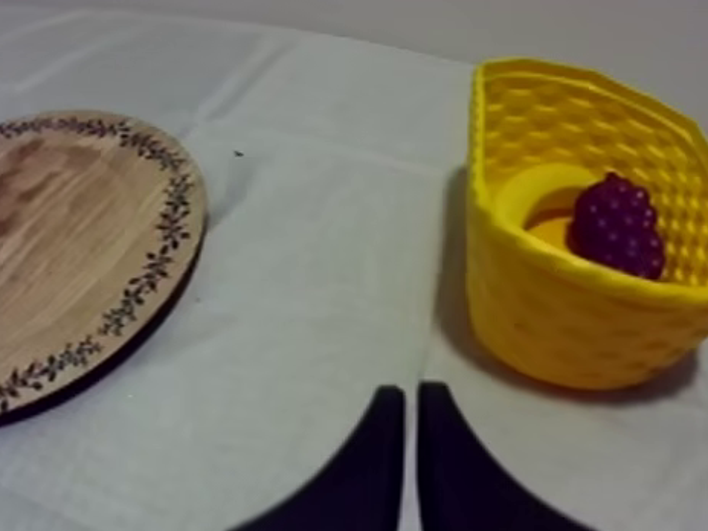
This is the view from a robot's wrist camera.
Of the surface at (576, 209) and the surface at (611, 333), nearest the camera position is the surface at (611, 333).
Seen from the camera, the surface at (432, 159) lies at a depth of 19 in.
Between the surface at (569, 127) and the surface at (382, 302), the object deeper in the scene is the surface at (569, 127).
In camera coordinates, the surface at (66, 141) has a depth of 18 in.
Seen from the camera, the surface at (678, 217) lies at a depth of 15 in.
